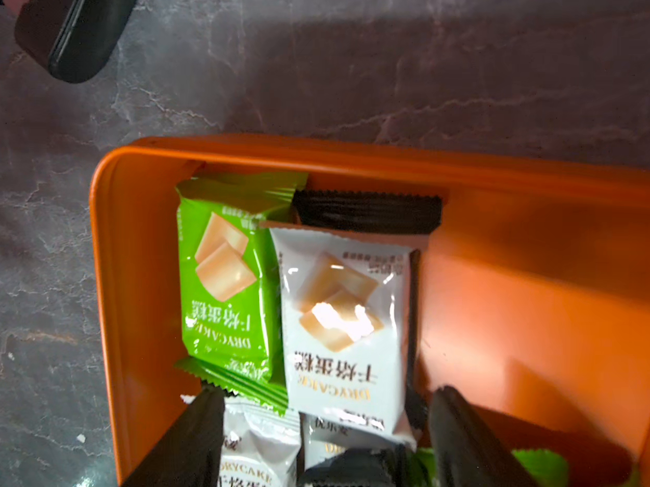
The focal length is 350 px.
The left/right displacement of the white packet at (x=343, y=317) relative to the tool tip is 6 mm to the right.
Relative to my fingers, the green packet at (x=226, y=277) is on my left.
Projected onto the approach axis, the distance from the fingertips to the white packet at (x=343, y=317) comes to 29 mm.
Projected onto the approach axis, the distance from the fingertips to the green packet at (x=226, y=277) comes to 46 mm.
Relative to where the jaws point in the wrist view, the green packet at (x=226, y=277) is 7 mm up.
